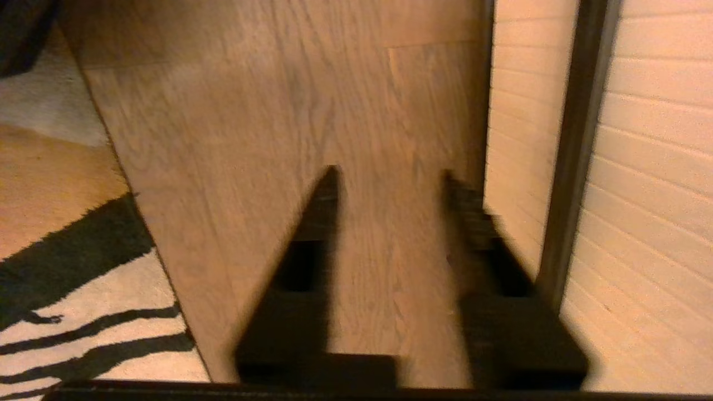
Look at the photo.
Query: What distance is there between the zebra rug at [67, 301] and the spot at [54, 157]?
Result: Around 0.215 m.
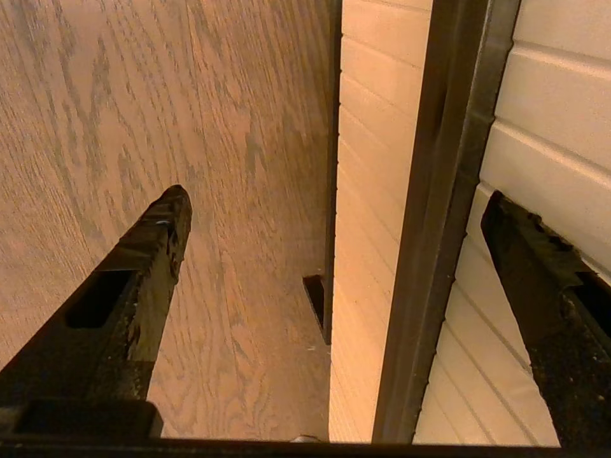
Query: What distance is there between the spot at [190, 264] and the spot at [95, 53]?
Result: Around 0.222 m.
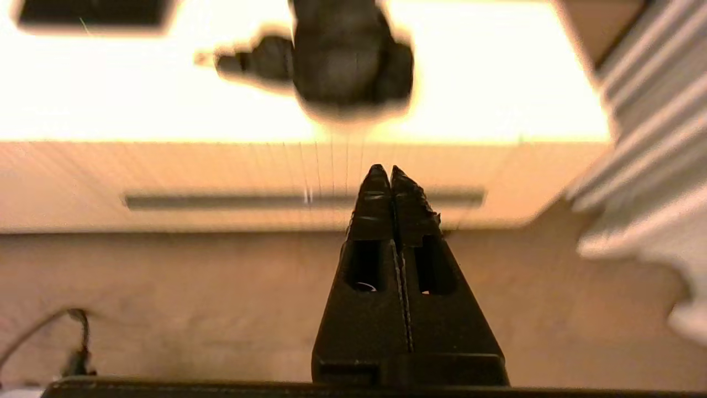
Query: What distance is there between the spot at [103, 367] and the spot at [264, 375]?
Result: Around 0.326 m.
